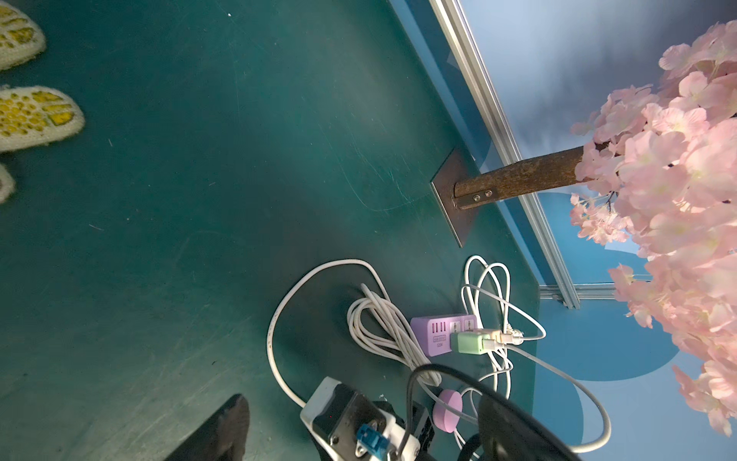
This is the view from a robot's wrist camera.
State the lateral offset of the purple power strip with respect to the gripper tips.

9.9 cm to the right, roughly.

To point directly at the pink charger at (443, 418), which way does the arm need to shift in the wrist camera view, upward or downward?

In the picture, down.

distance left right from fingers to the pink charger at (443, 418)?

It comes to 11.8 cm to the right.

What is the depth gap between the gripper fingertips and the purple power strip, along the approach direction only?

About 21.6 cm.

